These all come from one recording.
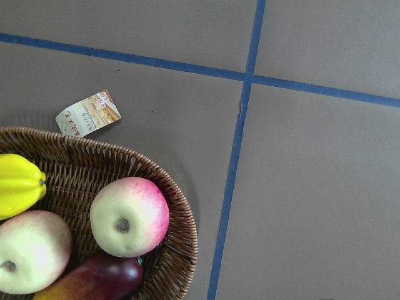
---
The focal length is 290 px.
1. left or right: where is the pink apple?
left
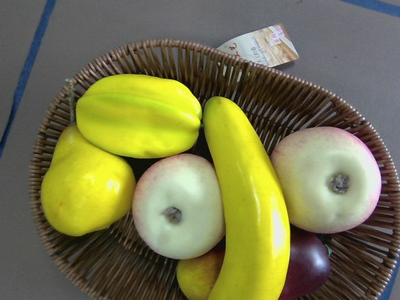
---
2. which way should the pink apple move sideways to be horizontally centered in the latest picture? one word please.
left
